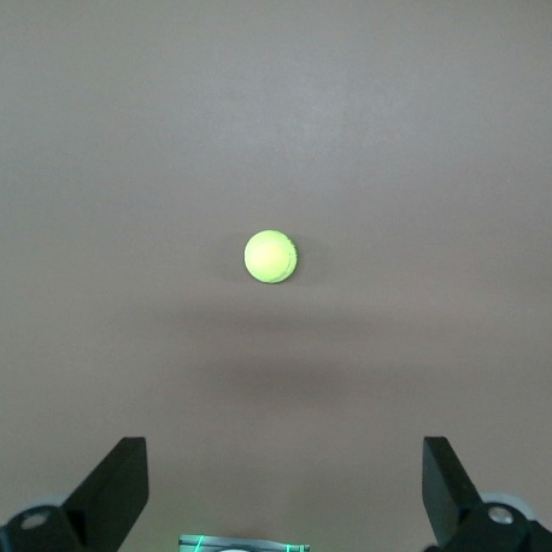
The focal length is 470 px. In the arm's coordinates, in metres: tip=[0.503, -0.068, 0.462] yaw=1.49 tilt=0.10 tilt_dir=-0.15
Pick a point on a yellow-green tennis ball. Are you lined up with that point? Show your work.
Yellow-green tennis ball: pixel (270, 251)
Where the gripper would land: (310, 250)
Error right in the image ≈ -0.047 m
Error up in the image ≈ 0.008 m
Image right, in the arm's axes = (cos(yaw), sin(yaw)) = (cos(1.49), sin(1.49)) = (0.081, 0.997)
Image up, in the arm's axes = (-sin(yaw), cos(yaw)) = (-0.997, 0.081)
Move = error right × image right + error up × image up = -0.047 × (0.081, 0.997) + 0.008 × (-0.997, 0.081) = (-0.012, -0.046) m
Target = tip + move = (0.503, -0.068) + (-0.012, -0.046) = (0.491, -0.114) m
Length of the move = √((-0.012)² + (-0.046)²) = 0.048 m
Lined up (within 0.02 m)? 0.048 ≥ 0.02, so no
